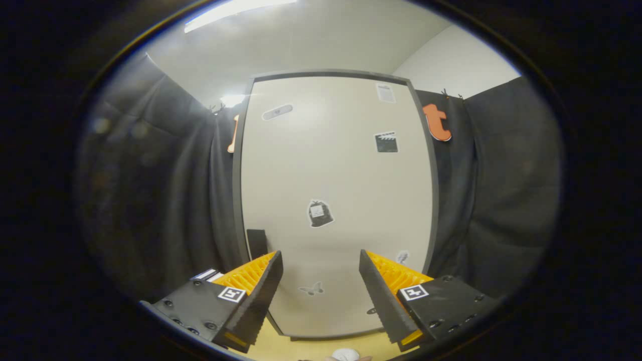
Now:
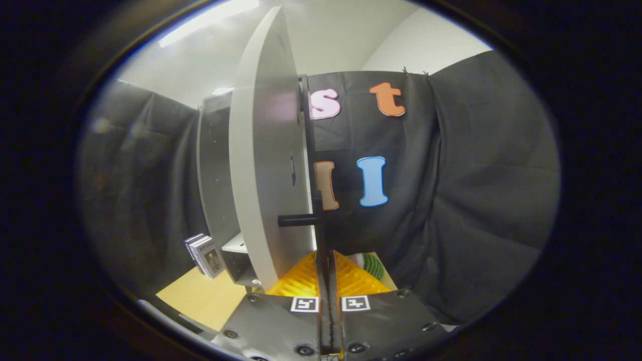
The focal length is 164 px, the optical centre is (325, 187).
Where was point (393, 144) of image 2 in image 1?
[443, 169]
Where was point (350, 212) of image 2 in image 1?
hidden
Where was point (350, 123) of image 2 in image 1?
hidden
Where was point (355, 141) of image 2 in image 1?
hidden
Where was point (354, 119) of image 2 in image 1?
hidden
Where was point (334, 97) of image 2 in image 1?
hidden
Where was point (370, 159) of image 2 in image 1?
hidden
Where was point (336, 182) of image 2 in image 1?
hidden
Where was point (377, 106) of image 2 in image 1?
[428, 128]
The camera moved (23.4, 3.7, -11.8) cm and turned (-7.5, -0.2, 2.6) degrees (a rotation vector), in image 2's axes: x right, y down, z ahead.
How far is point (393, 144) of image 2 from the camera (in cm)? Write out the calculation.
In image 1: (443, 169)
Lens distortion: too large to triangulate
Depth by eye ≈ 78.0 cm
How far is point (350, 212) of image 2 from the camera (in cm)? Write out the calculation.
In image 1: hidden, so can't triangulate
Depth by eye ≈ 88.2 cm
